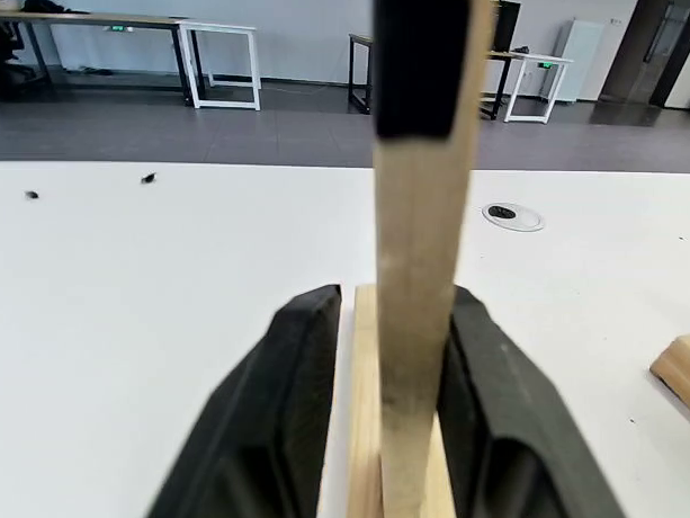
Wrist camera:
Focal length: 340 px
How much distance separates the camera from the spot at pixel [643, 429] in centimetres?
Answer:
17.5 centimeters
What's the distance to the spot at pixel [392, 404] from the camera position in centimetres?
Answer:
7.4 centimeters
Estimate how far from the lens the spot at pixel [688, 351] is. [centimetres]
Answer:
18.5 centimeters
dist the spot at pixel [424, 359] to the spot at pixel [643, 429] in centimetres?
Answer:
19.9 centimeters
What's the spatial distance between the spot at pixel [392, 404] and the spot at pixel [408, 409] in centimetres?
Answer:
0.4 centimeters
